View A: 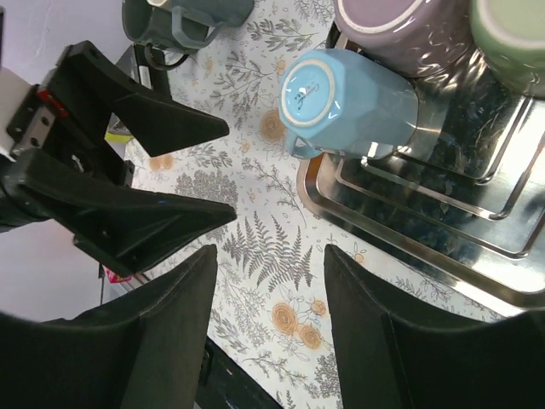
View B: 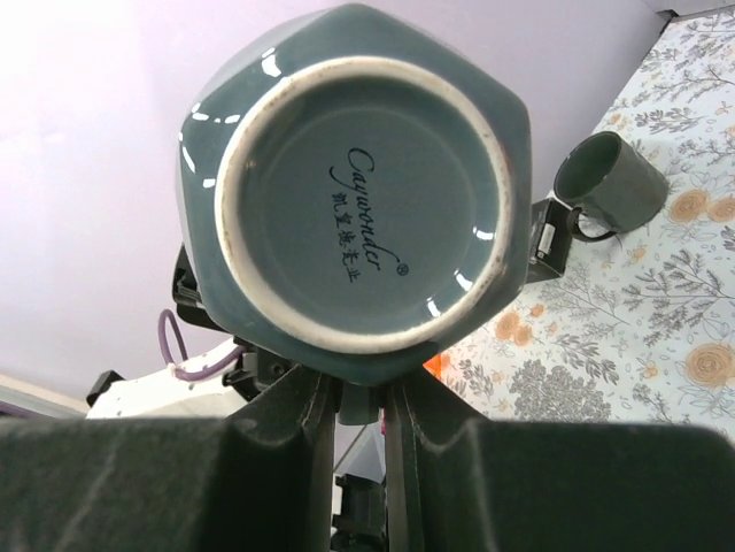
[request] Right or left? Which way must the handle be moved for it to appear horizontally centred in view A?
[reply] right
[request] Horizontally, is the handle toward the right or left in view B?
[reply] right
